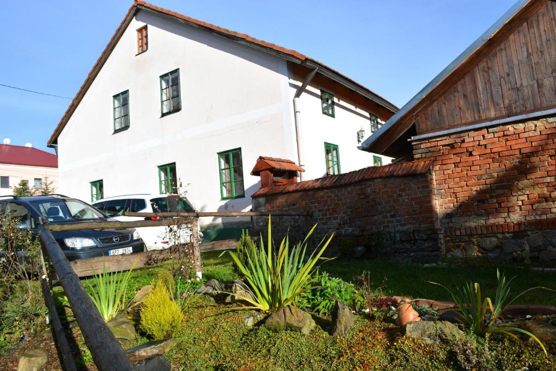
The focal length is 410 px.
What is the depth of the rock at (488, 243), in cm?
749.6
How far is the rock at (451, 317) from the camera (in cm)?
390.4
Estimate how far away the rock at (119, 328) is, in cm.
416.4
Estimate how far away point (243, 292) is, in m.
4.852
